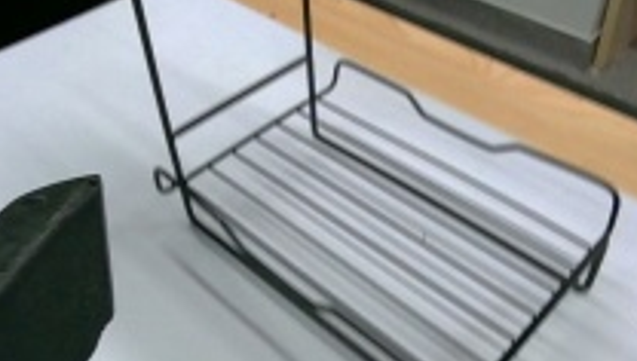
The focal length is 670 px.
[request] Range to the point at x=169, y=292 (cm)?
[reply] The estimated depth of the point at x=169, y=292 from the camera is 35.5 centimeters.
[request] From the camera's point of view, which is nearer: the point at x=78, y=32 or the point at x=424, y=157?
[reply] Of the two, the point at x=78, y=32 and the point at x=424, y=157, the one nearest the camera is the point at x=424, y=157.
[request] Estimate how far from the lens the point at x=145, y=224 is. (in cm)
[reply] The point at x=145, y=224 appears at a camera distance of 39.2 centimeters.
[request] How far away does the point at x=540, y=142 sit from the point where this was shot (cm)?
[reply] Looking through the camera, the point at x=540, y=142 is about 45.6 centimeters away.
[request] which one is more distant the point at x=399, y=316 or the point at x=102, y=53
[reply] Checking the point at x=399, y=316 against the point at x=102, y=53, the farther from the camera turns out to be the point at x=102, y=53.
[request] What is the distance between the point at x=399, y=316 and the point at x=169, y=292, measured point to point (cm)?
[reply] The point at x=399, y=316 and the point at x=169, y=292 sit about 12.2 centimeters from each other.
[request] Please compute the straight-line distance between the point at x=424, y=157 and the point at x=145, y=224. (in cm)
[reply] Going straight from the point at x=424, y=157 to the point at x=145, y=224 covers 17.7 centimeters.
